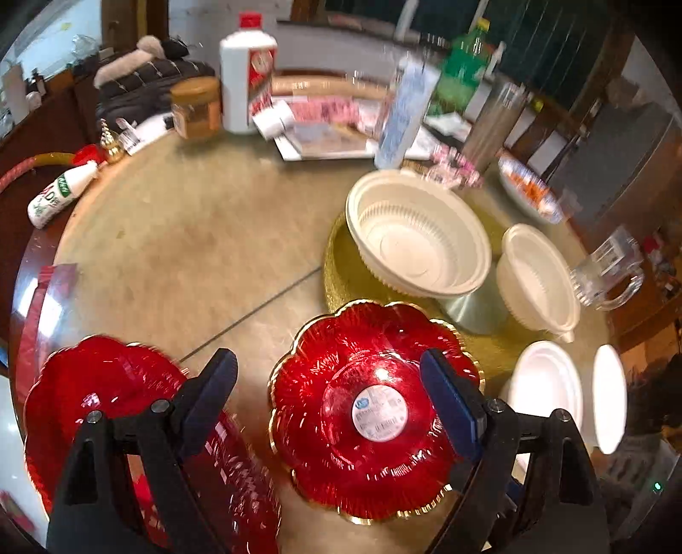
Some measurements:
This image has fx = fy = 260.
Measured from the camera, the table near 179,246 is 24.7 cm away.
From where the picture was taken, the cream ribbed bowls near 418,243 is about 27.2 cm away.
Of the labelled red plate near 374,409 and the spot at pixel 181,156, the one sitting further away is the spot at pixel 181,156.
